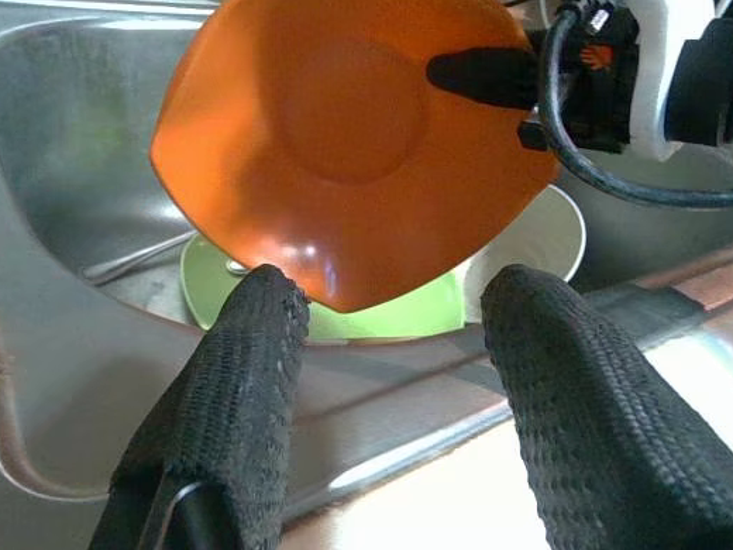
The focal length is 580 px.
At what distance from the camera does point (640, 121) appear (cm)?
It's roughly 20.9 cm from the lens.
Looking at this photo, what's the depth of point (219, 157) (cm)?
29.0 cm or so.
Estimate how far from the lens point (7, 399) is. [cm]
Estimated at 12.5 cm.
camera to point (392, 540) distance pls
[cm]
Somewhere near 12.6 cm.
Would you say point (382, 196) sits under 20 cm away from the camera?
No.
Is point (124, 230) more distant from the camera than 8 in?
Yes.
